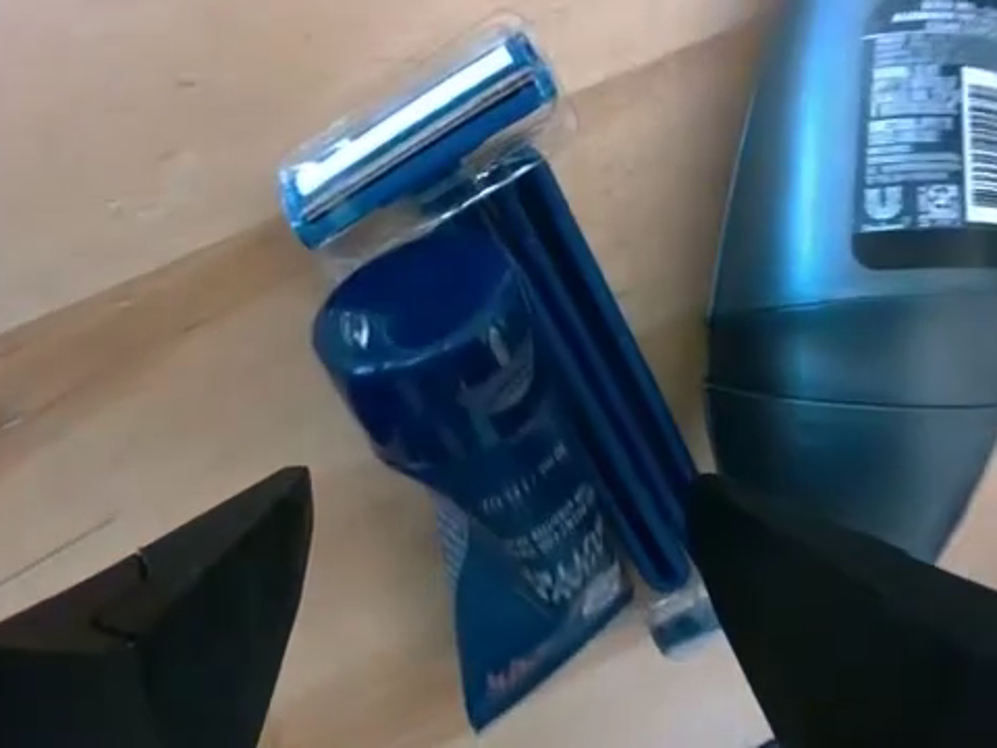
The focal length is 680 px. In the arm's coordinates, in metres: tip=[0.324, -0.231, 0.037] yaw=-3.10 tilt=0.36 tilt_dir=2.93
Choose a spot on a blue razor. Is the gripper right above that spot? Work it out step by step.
Blue razor: at (603, 395)
Where the gripper would land: (503, 498)
Gap right in the picture ≈ 0.021 m
Gap up in the picture ≈ 0.012 m
Picture right, in the arm's axes = (cos(yaw), sin(yaw)) = (cos(-3.10), sin(-3.10)) = (-0.999, -0.042)
Picture up, in the arm's axes = (-sin(yaw), cos(yaw)) = (0.042, -0.999)
Move = gap right × picture right + gap up × picture up = 0.021 × (-0.999, -0.042) + 0.012 × (0.042, -0.999) = (-0.020, -0.013) m
Goal = tip + move = (0.324, -0.231) + (-0.020, -0.013) = (0.304, -0.244) m
Length of the move = √((-0.020)² + (-0.013)²) = 0.024 m
Lined up (within 0.02 m)? 0.024 ≥ 0.02, so no
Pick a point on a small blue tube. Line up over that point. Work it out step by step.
Small blue tube: at (478, 458)
Where the gripper would land: (503, 498)
Gap right in the picture ≈ -0.010 m
Gap up in the picture ≈ 0.016 m
Picture right, in the arm's axes = (cos(yaw), sin(yaw)) = (cos(-3.10), sin(-3.10)) = (-0.999, -0.042)
Picture up, in the arm's axes = (-sin(yaw), cos(yaw)) = (0.042, -0.999)
Move = gap right × picture right + gap up × picture up = -0.010 × (-0.999, -0.042) + 0.016 × (0.042, -0.999) = (0.011, -0.016) m
Goal = tip + move = (0.324, -0.231) + (0.011, -0.016) = (0.335, -0.247) m
Length of the move = √(0.011² + (-0.016)²) = 0.019 m
Lined up to begin with (within 0.02 m)? 0.019 < 0.02, so yes
